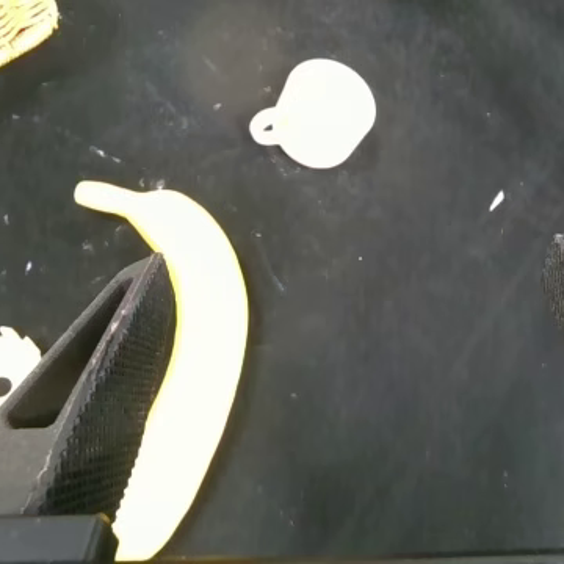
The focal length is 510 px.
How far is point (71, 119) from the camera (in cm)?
27.6
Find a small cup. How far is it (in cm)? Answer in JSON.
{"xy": [320, 118], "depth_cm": 28.8}
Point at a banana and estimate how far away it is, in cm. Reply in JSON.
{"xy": [180, 232], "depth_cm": 25.0}
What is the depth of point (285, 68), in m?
0.337
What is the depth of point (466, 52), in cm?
40.4
